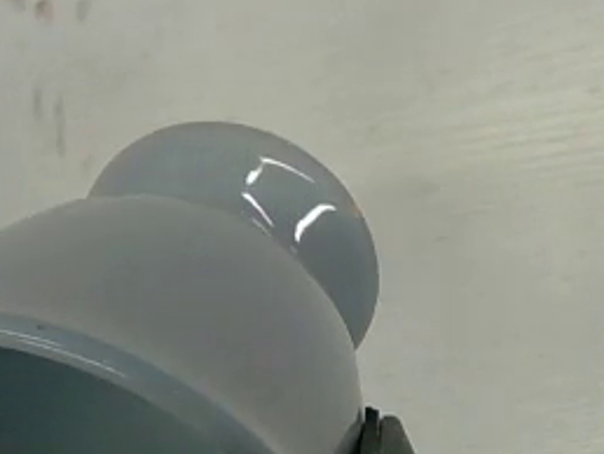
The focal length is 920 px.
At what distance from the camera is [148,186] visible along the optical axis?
0.184 m

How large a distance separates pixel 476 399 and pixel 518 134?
9.3 centimetres

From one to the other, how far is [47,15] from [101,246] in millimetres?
232

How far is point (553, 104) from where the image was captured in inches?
12.13

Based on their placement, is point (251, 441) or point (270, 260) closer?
point (251, 441)

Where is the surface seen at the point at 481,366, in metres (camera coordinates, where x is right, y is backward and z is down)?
(0.063, -0.314, 0.049)

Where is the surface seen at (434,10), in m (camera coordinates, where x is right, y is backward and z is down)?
(0.045, -0.314, -0.073)

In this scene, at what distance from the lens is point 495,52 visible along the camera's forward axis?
1.020ft

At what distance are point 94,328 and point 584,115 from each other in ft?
0.789

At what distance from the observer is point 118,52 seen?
332 mm

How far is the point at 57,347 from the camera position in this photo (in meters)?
0.100

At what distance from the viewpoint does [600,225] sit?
1.005 ft

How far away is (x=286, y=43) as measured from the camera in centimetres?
32.2

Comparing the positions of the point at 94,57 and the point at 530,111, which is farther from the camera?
the point at 94,57

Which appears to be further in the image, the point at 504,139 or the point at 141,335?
the point at 504,139

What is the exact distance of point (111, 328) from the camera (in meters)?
0.104
